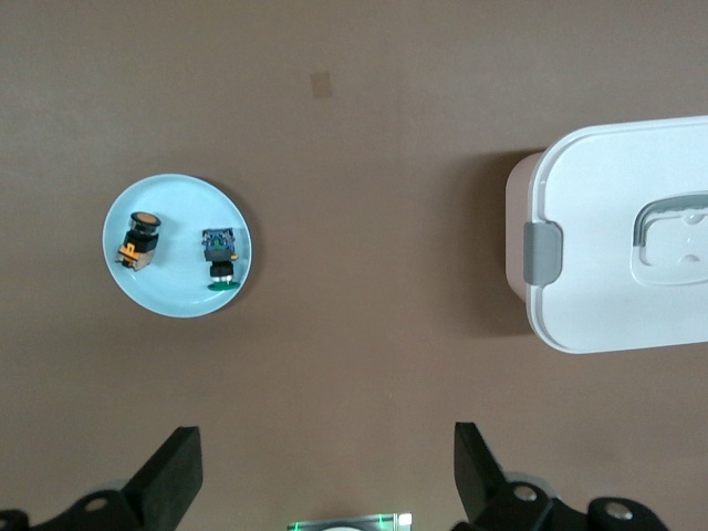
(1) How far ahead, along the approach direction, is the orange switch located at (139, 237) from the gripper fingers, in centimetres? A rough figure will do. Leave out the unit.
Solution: 36
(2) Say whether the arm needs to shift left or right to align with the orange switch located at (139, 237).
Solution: left
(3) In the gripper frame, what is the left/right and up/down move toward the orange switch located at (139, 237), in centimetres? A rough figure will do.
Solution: left: 25; up: 7
